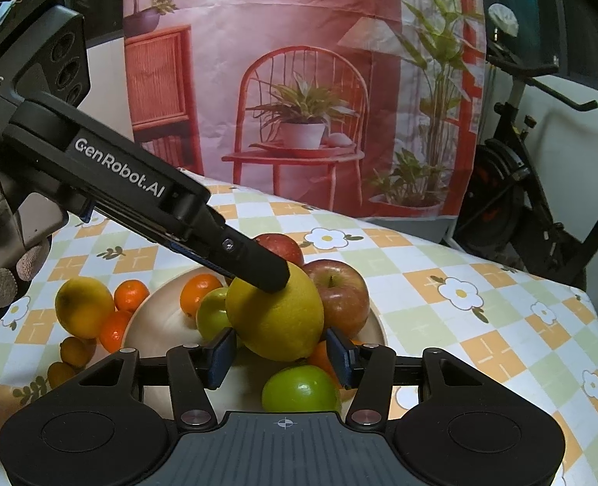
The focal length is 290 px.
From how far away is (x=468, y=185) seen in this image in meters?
1.212

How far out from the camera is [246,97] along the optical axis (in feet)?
2.609

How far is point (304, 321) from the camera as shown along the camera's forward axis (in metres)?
0.139

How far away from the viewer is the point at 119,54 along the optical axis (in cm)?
85.5

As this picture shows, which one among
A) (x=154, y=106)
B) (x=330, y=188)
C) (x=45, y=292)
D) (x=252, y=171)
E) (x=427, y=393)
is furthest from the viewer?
(x=330, y=188)

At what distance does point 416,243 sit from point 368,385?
351mm

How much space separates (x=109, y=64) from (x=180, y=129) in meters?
0.611

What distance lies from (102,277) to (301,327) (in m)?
0.279

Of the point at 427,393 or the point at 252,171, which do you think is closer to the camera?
the point at 427,393

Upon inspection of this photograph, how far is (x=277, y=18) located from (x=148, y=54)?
1.297 ft

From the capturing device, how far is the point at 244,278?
0.445 feet

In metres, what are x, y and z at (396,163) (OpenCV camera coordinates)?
(0.375, -0.308, 1.042)

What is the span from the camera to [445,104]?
37.15 inches

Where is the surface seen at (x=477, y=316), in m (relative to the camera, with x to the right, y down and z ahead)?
(0.190, 0.073, 0.256)

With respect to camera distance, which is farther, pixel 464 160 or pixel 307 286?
pixel 464 160

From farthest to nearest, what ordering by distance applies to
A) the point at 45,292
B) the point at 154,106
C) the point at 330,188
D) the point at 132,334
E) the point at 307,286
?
the point at 330,188 → the point at 154,106 → the point at 45,292 → the point at 132,334 → the point at 307,286

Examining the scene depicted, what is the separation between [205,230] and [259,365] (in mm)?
140

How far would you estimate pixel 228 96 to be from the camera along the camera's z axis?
78.0cm

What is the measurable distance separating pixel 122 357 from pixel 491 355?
283mm

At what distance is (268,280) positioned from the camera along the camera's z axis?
0.133 m

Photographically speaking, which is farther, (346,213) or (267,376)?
(346,213)

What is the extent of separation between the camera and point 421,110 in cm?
94.2

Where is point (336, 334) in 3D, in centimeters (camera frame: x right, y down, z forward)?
(1.6, 3.9, 12.1)
